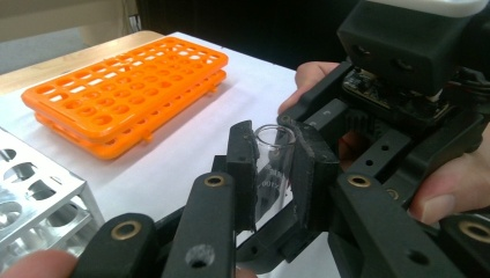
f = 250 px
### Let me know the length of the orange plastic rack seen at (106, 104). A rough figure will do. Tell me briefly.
Somewhere around 232mm.

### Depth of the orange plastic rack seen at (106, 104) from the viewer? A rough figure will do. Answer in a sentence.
The camera is 275mm from the orange plastic rack seen at (106, 104).

